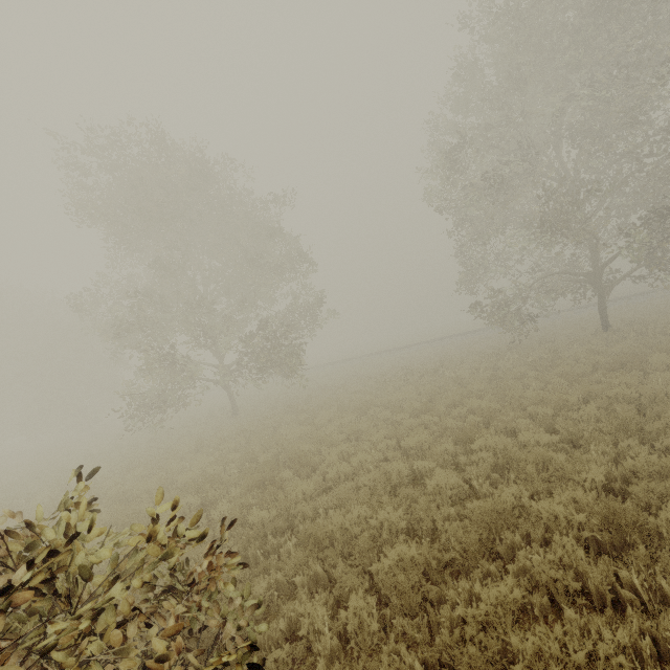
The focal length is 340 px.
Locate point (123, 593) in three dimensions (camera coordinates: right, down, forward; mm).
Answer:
(-1461, 1778, 2309)

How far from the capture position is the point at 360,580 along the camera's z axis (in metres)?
4.79

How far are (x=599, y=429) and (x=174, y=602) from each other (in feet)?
28.9

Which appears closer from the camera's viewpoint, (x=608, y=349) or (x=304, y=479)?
(x=304, y=479)

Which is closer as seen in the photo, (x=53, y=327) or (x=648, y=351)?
(x=648, y=351)

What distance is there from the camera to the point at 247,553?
6293mm

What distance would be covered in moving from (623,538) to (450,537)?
88.0 inches

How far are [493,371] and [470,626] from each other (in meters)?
14.7

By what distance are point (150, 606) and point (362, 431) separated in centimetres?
920

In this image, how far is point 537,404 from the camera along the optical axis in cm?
1032

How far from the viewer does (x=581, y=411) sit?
8211 millimetres

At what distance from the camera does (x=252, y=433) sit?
48.5 feet

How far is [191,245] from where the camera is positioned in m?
21.5

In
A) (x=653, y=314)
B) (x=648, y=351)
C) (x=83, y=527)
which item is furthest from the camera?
(x=653, y=314)

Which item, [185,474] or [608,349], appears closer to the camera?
[185,474]

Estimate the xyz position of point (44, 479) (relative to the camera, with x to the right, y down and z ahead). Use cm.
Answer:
(-1405, 701, 1620)

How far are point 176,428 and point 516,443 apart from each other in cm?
1919

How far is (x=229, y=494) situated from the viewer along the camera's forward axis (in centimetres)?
886

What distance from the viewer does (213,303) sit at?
18.2 m

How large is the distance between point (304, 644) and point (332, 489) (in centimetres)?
418

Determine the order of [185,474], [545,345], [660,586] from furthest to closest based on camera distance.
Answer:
1. [545,345]
2. [185,474]
3. [660,586]

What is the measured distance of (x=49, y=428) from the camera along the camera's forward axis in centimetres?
2973

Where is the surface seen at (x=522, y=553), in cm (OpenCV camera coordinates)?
(264, 307, 471)
